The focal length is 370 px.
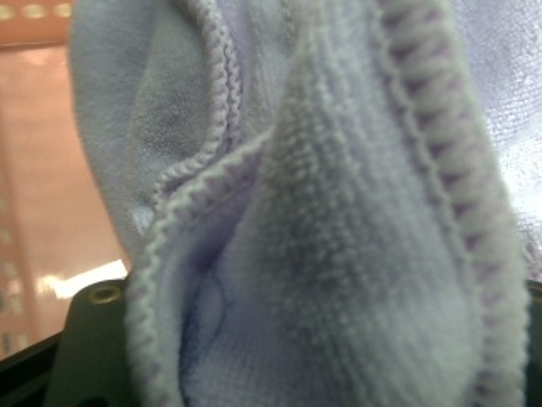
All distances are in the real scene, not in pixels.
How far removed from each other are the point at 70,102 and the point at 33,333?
4.89 inches

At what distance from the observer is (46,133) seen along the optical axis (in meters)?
0.198

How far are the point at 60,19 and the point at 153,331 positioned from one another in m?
0.209

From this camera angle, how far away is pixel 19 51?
204mm

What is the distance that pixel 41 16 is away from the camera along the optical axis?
195mm

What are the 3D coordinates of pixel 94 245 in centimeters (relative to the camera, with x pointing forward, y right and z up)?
(18.8, -9.2, -2.2)

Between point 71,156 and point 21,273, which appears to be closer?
point 21,273

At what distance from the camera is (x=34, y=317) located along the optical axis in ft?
0.555

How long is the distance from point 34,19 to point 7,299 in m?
0.148

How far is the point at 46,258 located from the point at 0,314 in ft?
0.152

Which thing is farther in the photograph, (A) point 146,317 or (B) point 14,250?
(B) point 14,250

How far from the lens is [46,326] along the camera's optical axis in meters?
0.171

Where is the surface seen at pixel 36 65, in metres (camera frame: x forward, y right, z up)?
(0.206, -0.134, 0.079)

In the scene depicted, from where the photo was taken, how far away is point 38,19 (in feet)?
0.641

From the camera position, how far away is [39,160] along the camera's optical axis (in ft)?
0.632

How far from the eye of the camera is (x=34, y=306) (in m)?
0.171

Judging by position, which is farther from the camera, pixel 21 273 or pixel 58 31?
pixel 58 31

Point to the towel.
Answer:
(344,211)
